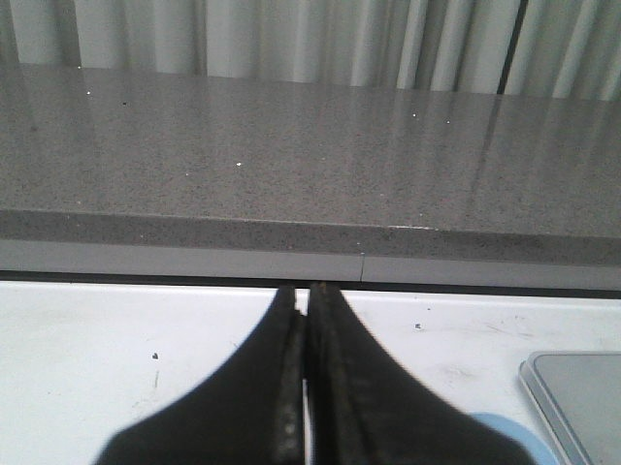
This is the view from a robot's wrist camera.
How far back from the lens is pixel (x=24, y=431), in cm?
Approximately 39.4 cm.
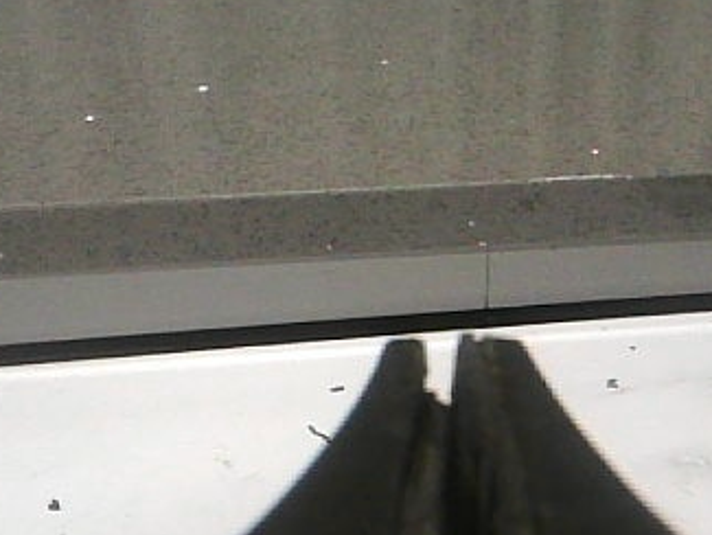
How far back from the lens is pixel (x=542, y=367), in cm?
Approximately 58.7 cm.
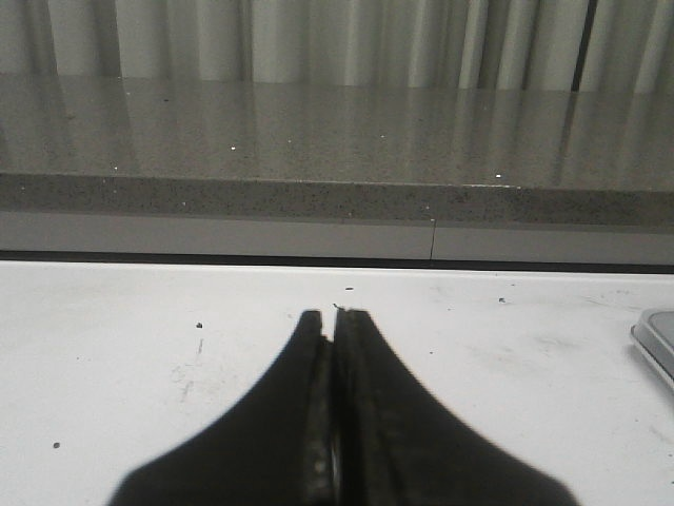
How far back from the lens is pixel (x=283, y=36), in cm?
Approximately 107.1 cm.
